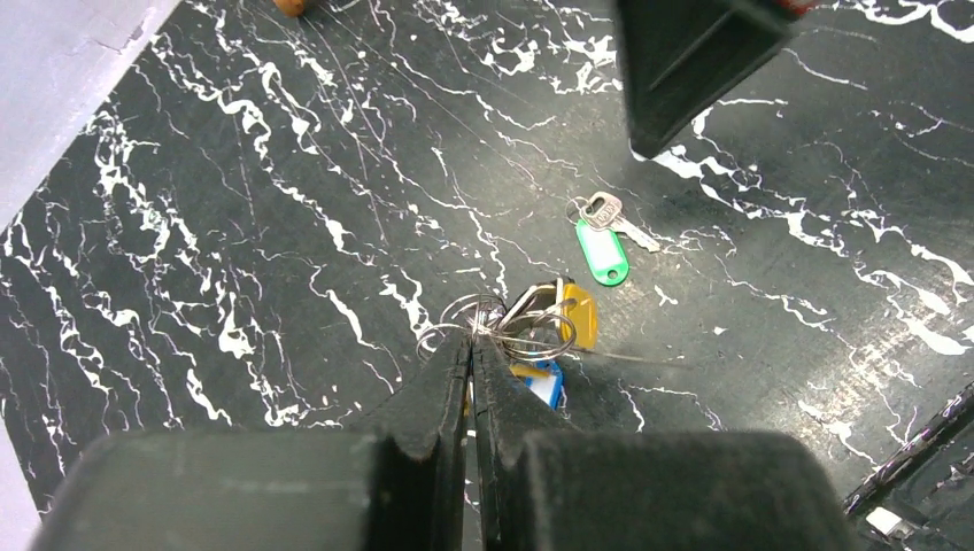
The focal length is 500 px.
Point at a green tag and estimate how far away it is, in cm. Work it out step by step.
Location: (600, 243)
Endpoints: (595, 229), (616, 284)
Apparent span = sqrt((616 - 595)**2 + (284 - 229)**2) = 59 px
Physical span ~ 3.7 cm
Distance = focal length * physical span / apparent span = 500 * 3.7 / 59 = 31.4 cm
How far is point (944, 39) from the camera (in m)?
0.27
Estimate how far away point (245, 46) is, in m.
0.47
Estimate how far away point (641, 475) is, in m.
0.03
